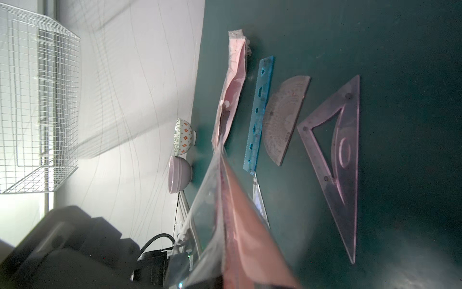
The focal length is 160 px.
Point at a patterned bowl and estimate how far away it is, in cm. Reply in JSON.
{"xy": [185, 134], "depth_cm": 50.1}
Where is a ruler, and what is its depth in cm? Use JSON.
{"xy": [265, 66], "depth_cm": 23.5}
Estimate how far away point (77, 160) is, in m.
0.515
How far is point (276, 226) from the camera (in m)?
0.193
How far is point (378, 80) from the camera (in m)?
0.118
